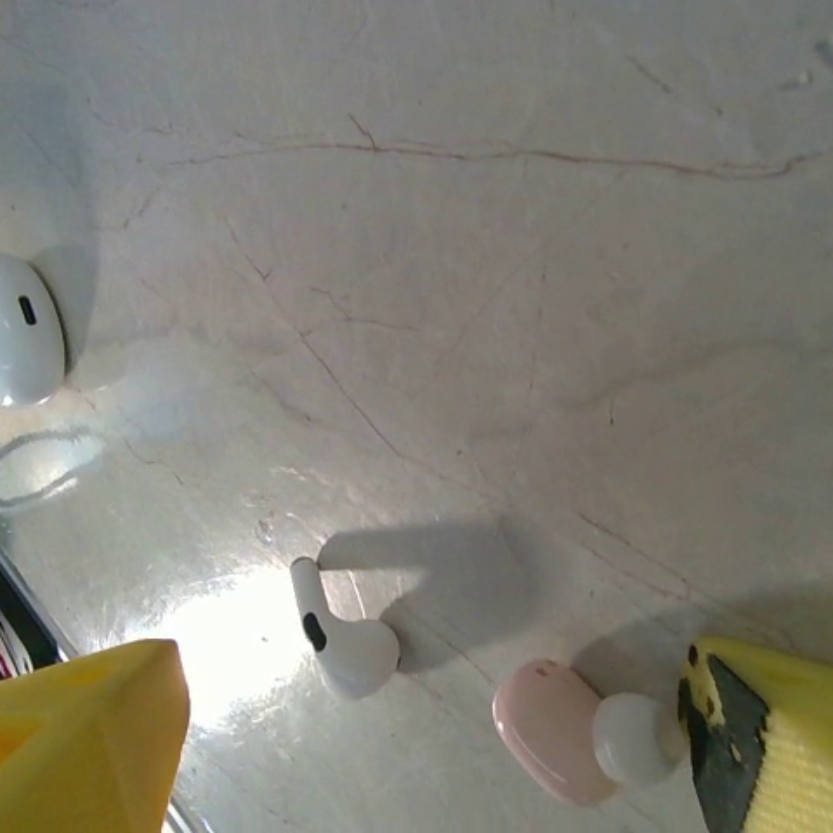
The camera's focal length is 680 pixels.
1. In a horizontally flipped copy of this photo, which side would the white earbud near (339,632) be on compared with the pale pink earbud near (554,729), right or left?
Right.
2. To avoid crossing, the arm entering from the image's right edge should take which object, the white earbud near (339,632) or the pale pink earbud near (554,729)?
The pale pink earbud.
